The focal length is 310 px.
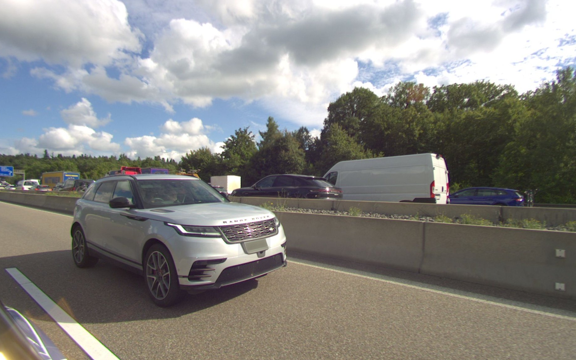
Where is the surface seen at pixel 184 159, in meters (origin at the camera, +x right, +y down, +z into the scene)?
(-21.25, -4.03, 63.51)

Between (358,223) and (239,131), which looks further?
(239,131)

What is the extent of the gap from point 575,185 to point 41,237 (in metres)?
33.4

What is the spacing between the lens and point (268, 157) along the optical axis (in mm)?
48706

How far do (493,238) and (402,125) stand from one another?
1653 inches

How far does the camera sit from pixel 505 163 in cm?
2909

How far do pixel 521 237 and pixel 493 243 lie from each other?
347 millimetres

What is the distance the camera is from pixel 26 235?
936 cm

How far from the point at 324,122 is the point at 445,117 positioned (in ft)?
75.2

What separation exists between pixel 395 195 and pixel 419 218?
585 cm

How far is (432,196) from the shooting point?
11.0 meters

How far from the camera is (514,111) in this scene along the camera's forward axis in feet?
126

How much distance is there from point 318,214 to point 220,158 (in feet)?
170

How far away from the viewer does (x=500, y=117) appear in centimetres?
4016

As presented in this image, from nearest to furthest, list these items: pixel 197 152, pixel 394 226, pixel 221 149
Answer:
1. pixel 394 226
2. pixel 221 149
3. pixel 197 152

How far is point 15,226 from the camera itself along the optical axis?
11.8 meters

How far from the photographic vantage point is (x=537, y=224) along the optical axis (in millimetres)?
4459

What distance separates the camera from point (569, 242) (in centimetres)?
410

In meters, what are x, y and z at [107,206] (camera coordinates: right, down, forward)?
(-3.16, 0.45, 5.39)

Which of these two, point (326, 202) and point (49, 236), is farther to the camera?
point (49, 236)

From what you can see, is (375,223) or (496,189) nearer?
(375,223)

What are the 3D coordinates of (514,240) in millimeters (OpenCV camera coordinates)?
(3205, 833, 4467)

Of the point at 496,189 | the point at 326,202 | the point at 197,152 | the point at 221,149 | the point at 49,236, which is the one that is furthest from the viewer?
the point at 197,152
